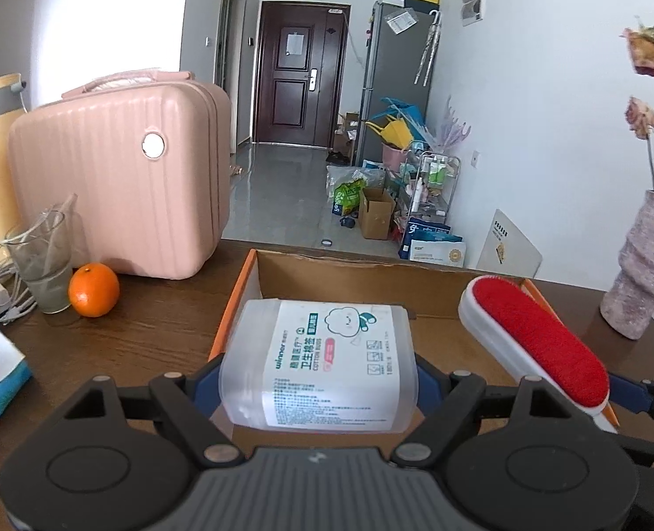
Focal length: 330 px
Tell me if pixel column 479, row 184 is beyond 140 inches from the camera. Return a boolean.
false
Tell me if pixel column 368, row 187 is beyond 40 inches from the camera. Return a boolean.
true
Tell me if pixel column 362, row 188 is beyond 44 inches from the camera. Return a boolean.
true
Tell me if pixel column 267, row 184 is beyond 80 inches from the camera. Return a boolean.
true
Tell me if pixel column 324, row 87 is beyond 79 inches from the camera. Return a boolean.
true
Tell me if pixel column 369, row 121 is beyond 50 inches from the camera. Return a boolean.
true
